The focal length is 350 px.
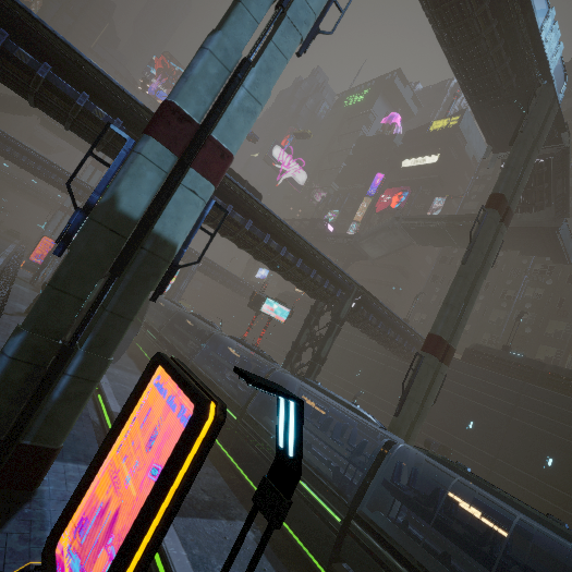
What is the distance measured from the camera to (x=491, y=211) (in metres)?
19.0

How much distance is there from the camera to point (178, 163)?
9.57m

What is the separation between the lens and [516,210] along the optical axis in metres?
29.6

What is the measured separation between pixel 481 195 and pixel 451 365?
30.0 meters

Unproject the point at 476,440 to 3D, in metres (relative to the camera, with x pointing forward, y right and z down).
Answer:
(25.47, 14.74, 11.95)

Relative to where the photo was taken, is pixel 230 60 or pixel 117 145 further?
pixel 117 145

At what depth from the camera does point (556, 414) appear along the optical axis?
2256 centimetres

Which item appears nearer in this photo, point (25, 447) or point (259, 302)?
point (25, 447)

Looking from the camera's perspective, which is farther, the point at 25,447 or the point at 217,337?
the point at 217,337

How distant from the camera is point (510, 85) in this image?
75.8 ft

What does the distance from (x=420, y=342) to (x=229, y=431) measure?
1837cm

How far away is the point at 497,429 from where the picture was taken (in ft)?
81.4

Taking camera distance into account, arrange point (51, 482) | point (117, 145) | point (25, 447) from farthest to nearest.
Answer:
1. point (117, 145)
2. point (51, 482)
3. point (25, 447)

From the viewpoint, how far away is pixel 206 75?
9.71 m

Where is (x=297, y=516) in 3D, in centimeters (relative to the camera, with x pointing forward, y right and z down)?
(1342, 50, 912)

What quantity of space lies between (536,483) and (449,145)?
2175 inches

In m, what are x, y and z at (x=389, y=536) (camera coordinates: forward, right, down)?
(11.49, 3.59, 8.65)

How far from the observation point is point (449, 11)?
20.7 metres

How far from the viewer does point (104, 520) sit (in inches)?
358

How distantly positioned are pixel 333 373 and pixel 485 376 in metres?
16.4

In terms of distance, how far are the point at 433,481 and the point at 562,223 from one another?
24316mm

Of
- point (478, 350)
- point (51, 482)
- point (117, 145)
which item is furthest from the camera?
point (478, 350)

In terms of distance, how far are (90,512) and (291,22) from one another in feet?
43.5
